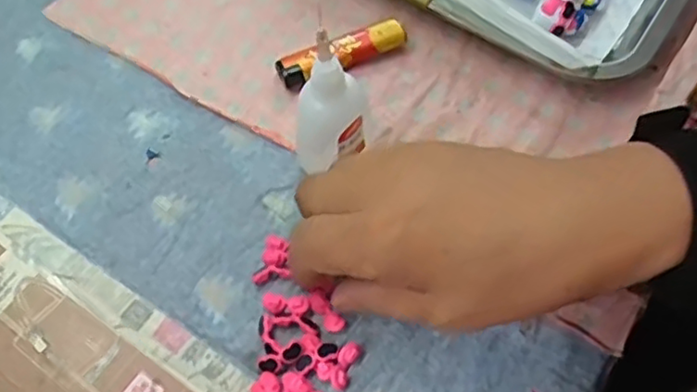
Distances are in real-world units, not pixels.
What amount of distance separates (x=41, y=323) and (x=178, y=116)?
140 mm

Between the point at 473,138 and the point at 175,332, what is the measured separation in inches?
7.84

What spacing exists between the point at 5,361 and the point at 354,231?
0.639 feet

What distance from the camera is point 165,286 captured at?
336 mm

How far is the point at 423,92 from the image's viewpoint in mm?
395

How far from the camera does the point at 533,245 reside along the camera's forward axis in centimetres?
24.1

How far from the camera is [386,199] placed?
256 millimetres

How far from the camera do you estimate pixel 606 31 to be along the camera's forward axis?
0.411 m

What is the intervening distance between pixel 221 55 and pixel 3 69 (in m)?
0.135

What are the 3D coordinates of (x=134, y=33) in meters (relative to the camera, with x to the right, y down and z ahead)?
(-0.135, -0.103, 0.410)

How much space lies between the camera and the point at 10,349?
0.318 m

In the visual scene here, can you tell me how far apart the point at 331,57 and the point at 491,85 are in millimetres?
143

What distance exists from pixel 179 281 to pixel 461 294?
0.509 ft

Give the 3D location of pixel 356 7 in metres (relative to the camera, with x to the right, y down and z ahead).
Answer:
(0.005, -0.121, 0.424)

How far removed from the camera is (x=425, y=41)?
0.408 meters

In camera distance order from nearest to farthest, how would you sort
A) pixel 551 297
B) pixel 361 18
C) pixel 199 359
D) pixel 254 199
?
pixel 551 297 < pixel 199 359 < pixel 254 199 < pixel 361 18

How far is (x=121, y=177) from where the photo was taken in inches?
14.21

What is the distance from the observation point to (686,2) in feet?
1.355

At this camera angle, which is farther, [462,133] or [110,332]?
[462,133]

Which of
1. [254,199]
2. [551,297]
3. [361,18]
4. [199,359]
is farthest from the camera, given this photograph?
[361,18]

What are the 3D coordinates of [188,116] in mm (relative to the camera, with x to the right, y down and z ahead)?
(-95, -47, 385)

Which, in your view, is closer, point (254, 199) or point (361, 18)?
point (254, 199)

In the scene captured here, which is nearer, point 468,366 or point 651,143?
point 651,143
